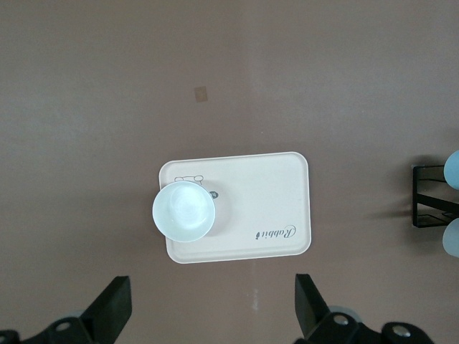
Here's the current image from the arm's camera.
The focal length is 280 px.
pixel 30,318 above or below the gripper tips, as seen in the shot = Below.
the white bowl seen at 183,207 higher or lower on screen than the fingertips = Higher.
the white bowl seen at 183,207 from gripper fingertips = 41.3 centimetres.
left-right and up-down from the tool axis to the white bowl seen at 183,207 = Left: 8.8 centimetres, down: 3.9 centimetres.
